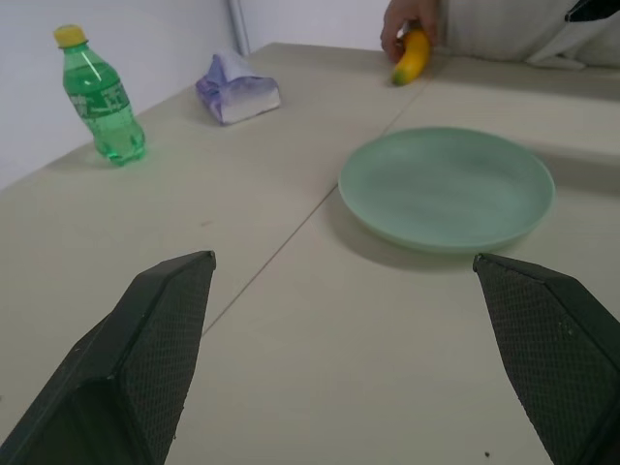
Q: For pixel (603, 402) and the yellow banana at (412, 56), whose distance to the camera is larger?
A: The yellow banana at (412, 56) is deeper.
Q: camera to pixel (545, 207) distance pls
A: 33.6 centimetres, roughly.
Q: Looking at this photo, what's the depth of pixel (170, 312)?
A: It's about 7.3 centimetres away.
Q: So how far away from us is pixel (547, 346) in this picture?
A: Its depth is about 7.3 centimetres.
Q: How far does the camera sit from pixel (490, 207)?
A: Somewhere near 36.7 centimetres.
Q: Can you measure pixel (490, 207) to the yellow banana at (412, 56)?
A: approx 35.3 centimetres
